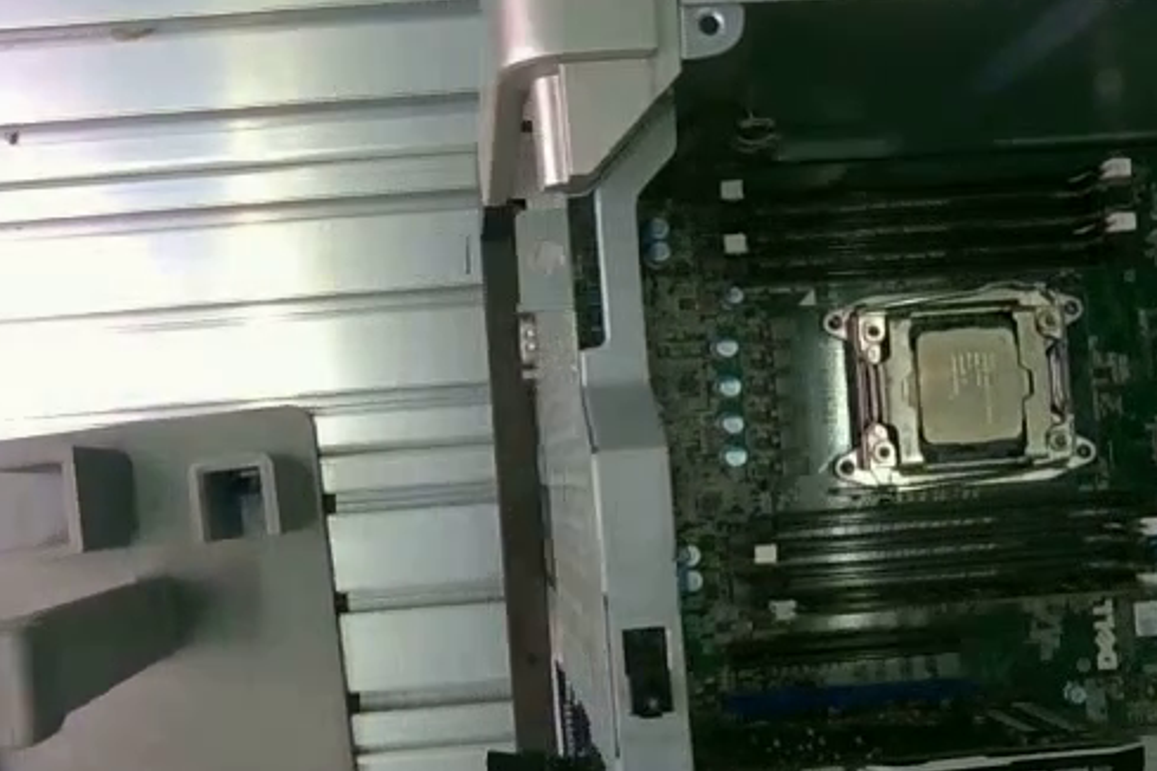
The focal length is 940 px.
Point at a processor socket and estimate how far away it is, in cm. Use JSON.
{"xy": [957, 372], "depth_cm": 35.4}
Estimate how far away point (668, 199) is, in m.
0.362
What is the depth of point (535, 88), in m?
0.219
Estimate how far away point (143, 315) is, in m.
0.374
